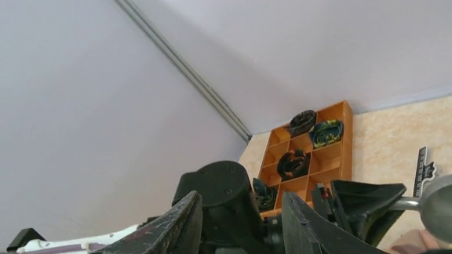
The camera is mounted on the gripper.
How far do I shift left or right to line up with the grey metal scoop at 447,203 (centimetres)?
right 20.4 cm
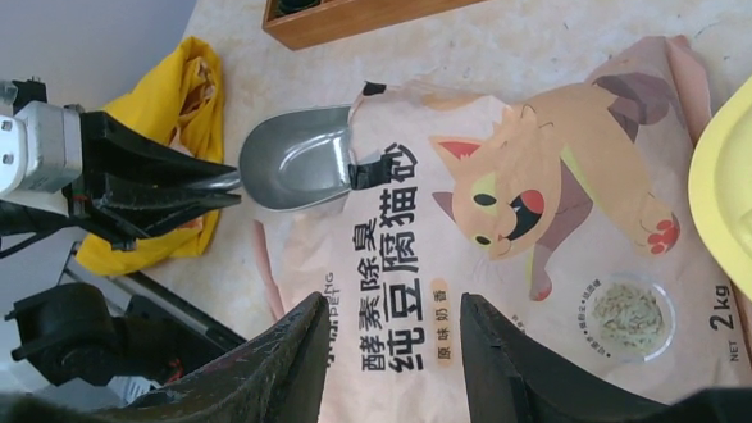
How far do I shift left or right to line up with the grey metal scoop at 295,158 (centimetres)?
left 8.9 cm
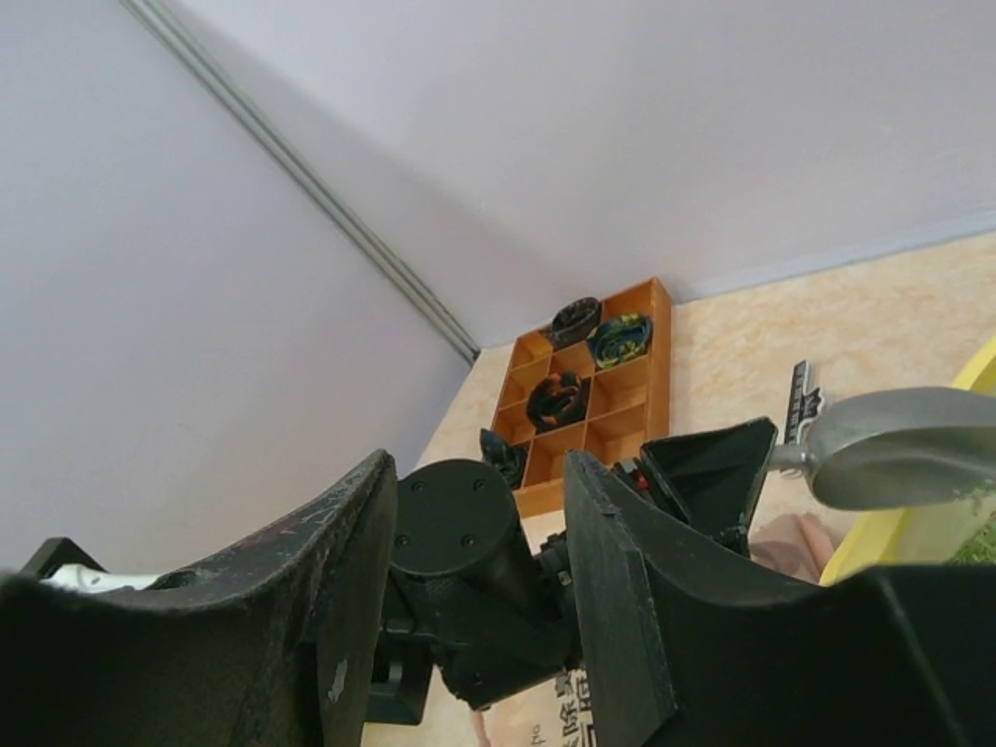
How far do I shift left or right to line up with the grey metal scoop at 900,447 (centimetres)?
right 20.7 cm
